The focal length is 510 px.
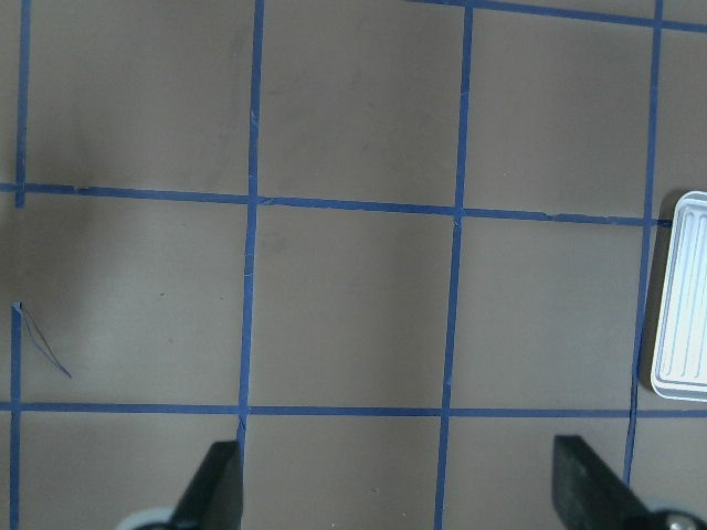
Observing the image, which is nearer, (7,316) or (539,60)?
(7,316)

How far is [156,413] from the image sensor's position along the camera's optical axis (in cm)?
57.9

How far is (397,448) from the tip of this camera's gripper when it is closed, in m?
0.485

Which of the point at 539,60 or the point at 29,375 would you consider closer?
the point at 29,375

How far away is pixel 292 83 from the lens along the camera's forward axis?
22.57 inches

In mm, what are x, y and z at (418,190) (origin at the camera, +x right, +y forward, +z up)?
(68, 598, 83)

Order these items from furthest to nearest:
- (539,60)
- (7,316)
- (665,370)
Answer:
(665,370) → (539,60) → (7,316)

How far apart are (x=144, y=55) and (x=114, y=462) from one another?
45.4 centimetres

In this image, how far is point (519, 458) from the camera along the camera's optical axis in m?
0.632

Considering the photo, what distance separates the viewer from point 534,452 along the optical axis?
63.4cm

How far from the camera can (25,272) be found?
0.553 meters

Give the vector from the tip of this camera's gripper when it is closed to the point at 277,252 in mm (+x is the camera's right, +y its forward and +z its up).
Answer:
(-105, 424, 71)

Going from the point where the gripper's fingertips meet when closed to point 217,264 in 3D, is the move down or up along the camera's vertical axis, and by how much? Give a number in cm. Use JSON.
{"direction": "up", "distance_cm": 5.7}

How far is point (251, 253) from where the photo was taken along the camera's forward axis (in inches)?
22.83

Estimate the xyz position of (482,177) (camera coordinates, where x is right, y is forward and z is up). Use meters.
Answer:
(0.145, 0.605, 0.100)

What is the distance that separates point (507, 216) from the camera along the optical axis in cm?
61.2

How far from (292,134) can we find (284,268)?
153mm

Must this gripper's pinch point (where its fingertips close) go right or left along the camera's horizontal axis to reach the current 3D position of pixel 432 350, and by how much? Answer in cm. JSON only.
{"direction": "right", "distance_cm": 7.6}

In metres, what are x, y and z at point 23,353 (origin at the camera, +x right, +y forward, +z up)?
(-0.369, 0.558, -0.101)

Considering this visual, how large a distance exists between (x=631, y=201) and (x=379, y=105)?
1.089ft

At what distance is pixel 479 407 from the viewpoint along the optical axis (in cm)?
62.3

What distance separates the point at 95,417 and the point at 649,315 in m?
0.672

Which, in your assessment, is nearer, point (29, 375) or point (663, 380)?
point (29, 375)

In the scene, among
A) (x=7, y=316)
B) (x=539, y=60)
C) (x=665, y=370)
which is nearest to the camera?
(x=7, y=316)

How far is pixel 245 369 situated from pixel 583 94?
20.34 inches

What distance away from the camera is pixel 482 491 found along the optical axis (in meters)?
0.629

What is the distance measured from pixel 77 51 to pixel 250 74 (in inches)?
7.20
